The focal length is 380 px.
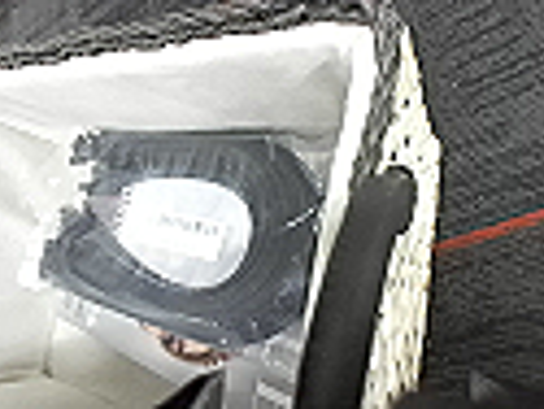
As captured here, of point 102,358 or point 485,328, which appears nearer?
point 485,328

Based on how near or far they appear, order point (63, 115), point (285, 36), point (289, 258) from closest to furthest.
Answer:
point (285, 36), point (289, 258), point (63, 115)

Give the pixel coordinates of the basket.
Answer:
[402,150]

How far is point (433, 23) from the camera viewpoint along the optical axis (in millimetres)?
305

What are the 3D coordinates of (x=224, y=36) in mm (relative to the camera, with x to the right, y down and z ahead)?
(-21, -75, 172)

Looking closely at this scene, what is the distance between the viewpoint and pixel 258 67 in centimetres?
17.9

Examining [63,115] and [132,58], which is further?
[63,115]

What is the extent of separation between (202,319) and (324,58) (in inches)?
6.92

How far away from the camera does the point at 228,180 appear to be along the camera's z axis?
0.272 meters

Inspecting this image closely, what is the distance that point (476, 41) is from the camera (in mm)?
285

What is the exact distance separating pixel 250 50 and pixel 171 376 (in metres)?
0.234

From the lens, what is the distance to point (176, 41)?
0.187 m

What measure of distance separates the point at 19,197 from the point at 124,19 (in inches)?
11.05

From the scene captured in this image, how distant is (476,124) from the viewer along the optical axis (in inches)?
10.78

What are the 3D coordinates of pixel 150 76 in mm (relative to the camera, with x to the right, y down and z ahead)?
(-67, -71, 213)

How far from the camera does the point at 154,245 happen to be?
29.9 cm

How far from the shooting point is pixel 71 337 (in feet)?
1.313

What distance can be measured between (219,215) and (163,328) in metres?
0.087
